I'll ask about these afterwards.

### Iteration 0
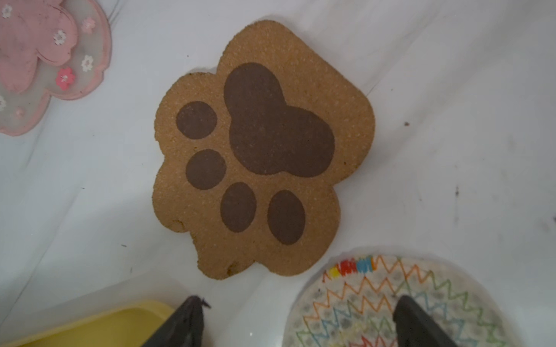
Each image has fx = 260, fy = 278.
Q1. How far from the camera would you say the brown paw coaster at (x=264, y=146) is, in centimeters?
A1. 13.4

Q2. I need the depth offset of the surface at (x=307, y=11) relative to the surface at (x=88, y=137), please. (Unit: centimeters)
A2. -4.8


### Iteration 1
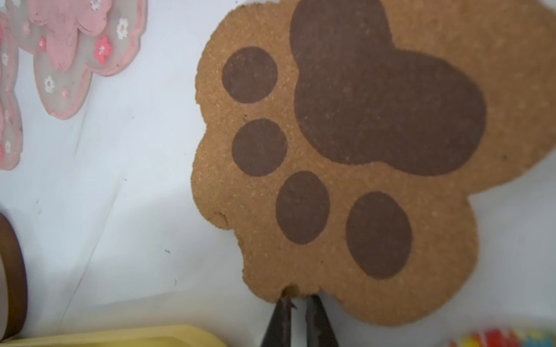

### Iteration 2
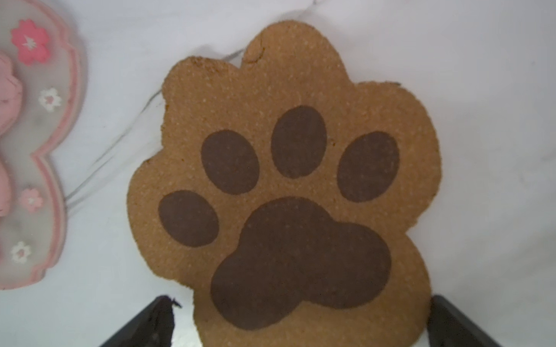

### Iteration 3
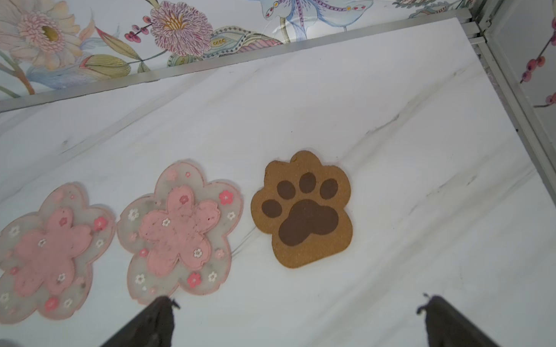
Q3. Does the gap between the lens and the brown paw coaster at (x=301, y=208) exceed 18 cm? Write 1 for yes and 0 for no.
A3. 1


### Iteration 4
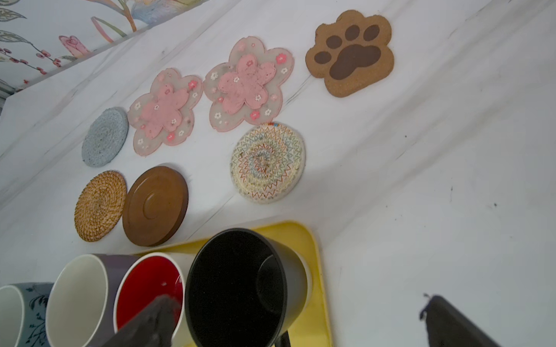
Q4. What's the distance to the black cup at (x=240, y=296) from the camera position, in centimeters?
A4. 26.1


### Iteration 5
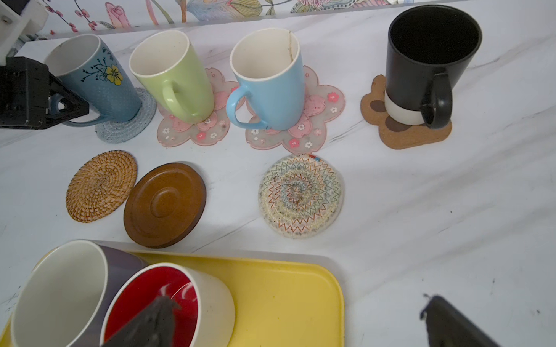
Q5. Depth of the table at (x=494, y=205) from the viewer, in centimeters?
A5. 26.4

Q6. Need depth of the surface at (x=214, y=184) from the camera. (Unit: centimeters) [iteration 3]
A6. 32.5

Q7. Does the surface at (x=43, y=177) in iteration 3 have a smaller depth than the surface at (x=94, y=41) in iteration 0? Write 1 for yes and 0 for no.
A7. 0

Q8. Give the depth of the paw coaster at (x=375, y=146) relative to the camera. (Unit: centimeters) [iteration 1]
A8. 7.6

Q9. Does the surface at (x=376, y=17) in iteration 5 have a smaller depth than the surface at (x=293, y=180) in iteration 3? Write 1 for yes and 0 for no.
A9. 0

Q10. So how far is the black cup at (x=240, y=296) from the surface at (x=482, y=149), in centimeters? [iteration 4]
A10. 28.0

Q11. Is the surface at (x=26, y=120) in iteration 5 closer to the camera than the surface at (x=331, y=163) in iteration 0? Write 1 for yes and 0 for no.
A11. 0

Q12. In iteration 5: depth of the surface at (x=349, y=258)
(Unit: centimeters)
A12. 27.7

